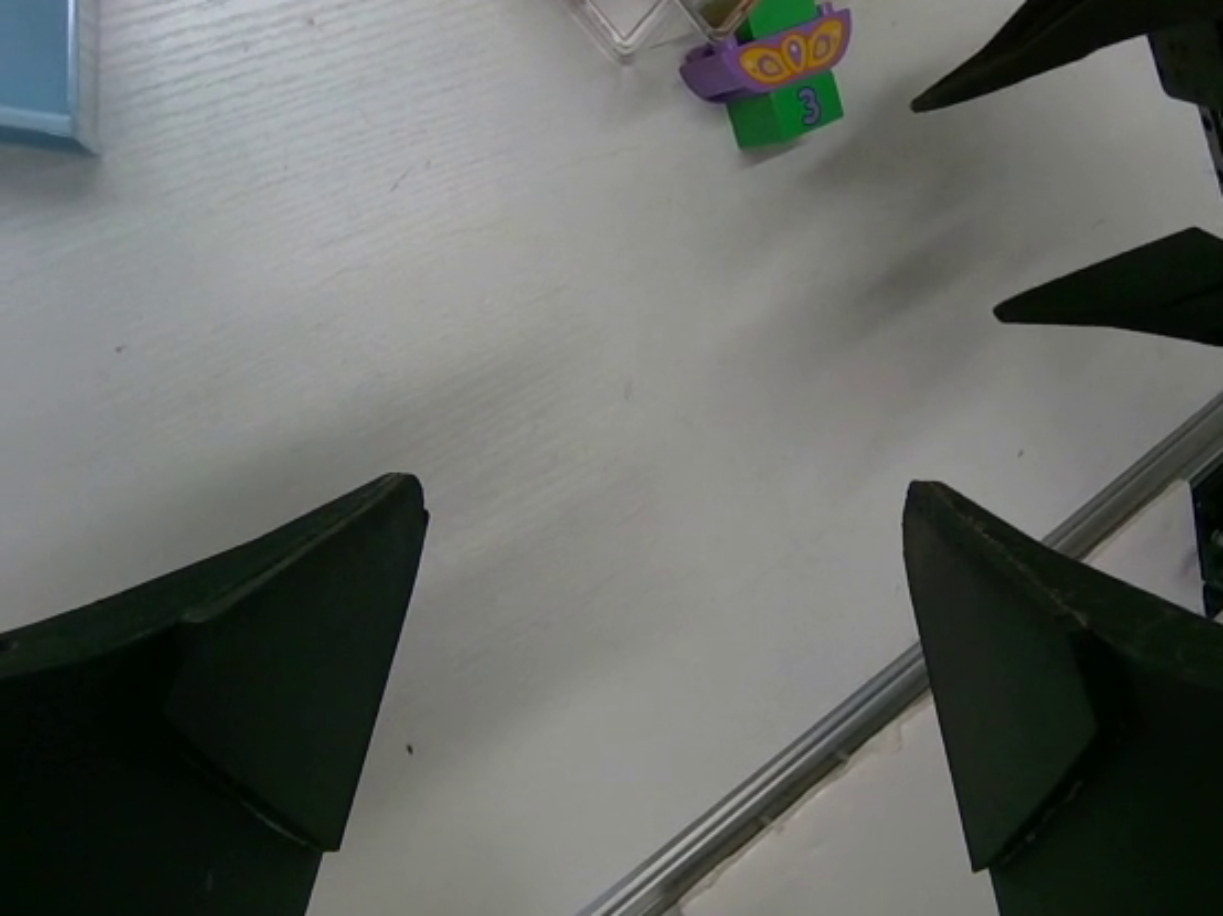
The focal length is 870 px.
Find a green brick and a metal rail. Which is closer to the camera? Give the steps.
Green brick: at (773, 118), depth ≈ 33.0 cm
Metal rail: at (650, 890), depth ≈ 39.6 cm
Depths: 33.0 < 39.6
Closer to the camera: green brick
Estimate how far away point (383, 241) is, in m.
0.29
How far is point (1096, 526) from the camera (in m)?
0.53
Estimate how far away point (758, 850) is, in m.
0.42
